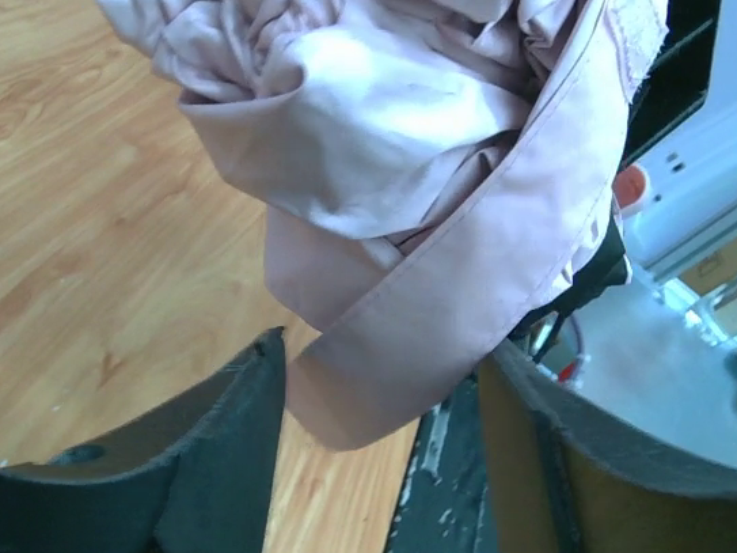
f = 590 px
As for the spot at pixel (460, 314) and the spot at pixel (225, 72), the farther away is the spot at pixel (460, 314).
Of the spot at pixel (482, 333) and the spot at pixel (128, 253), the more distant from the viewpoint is the spot at pixel (128, 253).
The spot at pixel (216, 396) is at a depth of one hundred one millimetres.
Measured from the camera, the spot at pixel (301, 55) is eighty millimetres away.
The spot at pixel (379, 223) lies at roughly one hundred four millimetres from the camera.
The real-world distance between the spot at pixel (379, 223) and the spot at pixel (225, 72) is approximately thirty-five millimetres.
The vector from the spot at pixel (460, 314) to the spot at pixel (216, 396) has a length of forty-eight millimetres.
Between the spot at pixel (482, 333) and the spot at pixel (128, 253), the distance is three hundred thirty-five millimetres.
